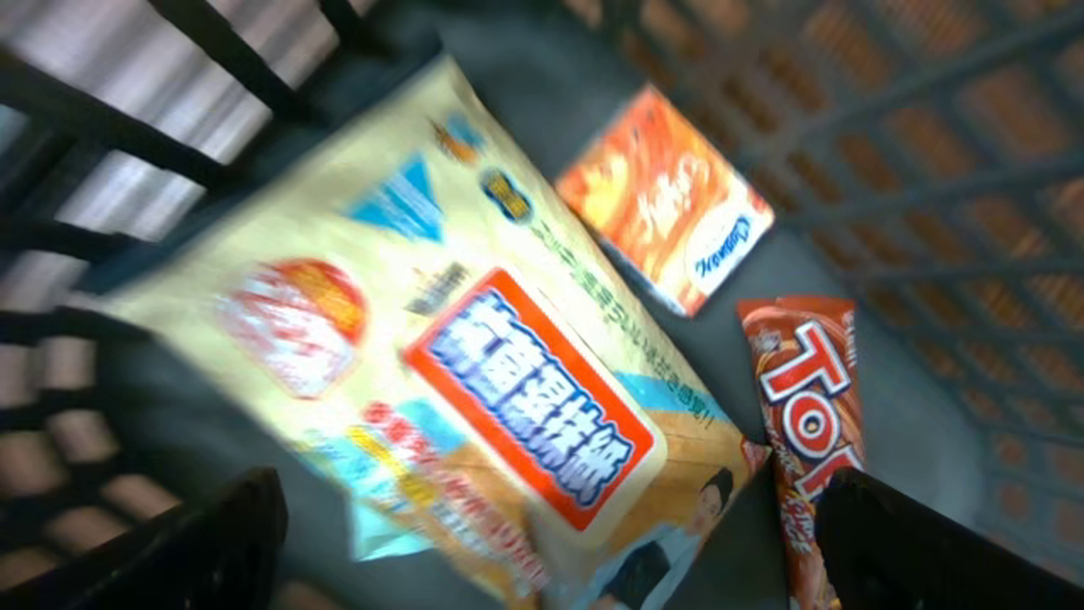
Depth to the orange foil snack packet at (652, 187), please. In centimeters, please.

20.4

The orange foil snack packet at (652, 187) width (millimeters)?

72

